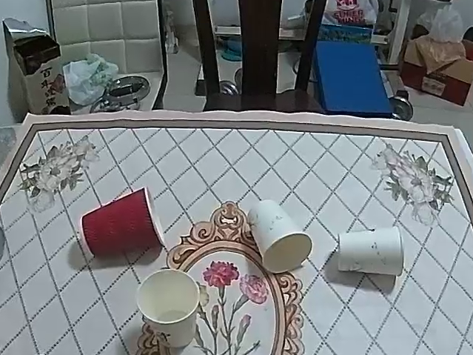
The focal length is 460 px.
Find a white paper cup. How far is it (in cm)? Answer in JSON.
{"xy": [285, 243], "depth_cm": 61.3}
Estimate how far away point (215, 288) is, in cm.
63.2
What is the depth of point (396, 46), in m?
2.247
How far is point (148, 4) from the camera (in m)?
1.390
